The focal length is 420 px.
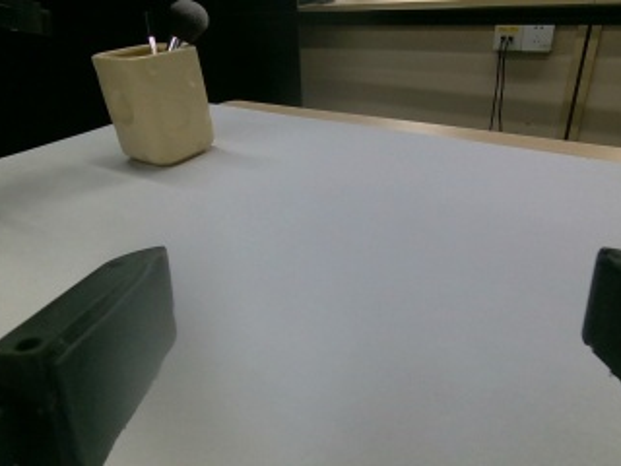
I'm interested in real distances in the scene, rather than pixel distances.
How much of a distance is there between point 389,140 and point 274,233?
209 millimetres

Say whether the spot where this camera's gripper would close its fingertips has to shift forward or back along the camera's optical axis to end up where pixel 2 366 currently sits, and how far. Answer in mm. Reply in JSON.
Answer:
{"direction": "back", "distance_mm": 54}

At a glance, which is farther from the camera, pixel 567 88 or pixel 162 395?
pixel 567 88

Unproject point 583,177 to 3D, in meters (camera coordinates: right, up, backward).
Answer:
(0.230, 0.047, -0.338)

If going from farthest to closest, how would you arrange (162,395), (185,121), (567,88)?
(567,88)
(185,121)
(162,395)

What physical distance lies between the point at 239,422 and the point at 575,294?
0.609ft

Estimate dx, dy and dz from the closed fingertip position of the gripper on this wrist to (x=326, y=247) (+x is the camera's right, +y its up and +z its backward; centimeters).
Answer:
(-0.5, -0.4, -17.6)

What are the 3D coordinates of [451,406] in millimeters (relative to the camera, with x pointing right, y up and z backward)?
(60, -73, -174)

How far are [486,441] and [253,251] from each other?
0.185 meters

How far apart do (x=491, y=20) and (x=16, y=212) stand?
1070 mm

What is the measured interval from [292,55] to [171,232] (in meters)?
1.224

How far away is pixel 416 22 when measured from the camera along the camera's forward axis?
1.185 meters

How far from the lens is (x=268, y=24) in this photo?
1.275 m

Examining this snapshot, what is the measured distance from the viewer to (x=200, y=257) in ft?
0.962

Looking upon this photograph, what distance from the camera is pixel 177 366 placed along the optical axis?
0.693 feet

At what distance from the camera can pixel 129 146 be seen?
45.6cm

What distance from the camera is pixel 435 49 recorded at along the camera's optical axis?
56.65 inches

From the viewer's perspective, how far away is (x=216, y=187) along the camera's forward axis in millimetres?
393

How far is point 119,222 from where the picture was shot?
1.152 ft

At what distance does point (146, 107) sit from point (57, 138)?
0.609m

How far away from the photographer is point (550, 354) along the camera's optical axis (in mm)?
189

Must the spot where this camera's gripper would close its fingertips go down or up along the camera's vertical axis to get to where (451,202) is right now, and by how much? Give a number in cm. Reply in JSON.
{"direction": "up", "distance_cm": 3.0}

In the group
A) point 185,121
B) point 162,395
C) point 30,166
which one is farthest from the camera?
point 30,166

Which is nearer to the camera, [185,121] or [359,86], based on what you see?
[185,121]

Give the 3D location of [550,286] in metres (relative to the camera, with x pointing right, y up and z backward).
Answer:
(0.136, -0.030, -0.229)

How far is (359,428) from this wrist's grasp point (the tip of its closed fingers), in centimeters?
9.4

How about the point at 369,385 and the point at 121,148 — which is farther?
the point at 121,148
